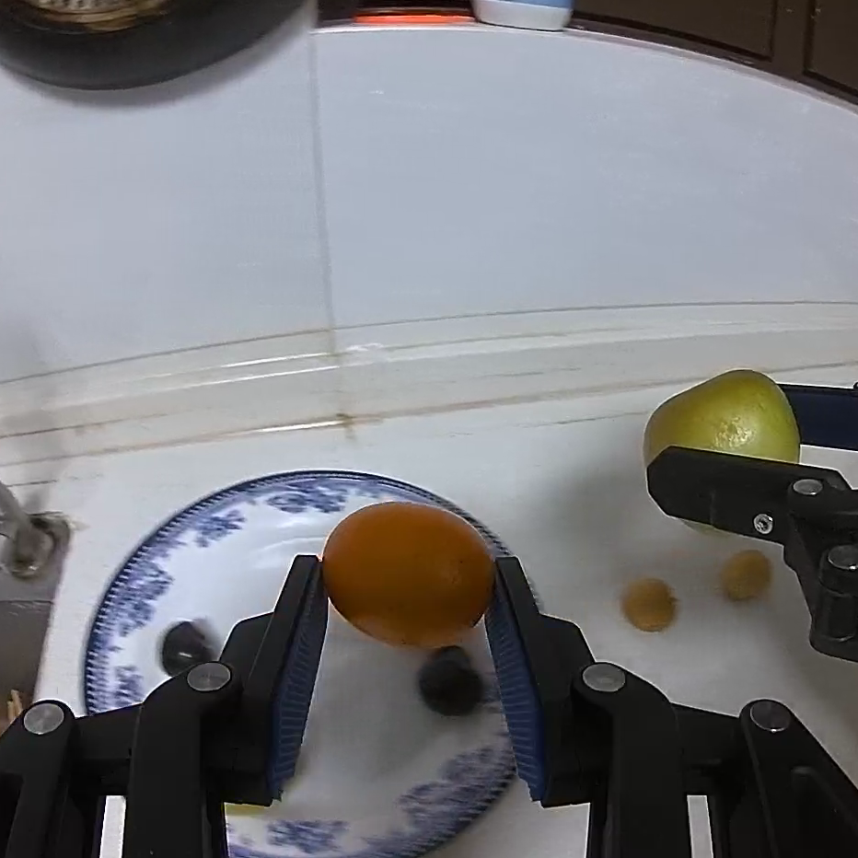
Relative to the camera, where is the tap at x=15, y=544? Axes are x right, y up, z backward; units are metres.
(-0.239, -0.071, -0.282)
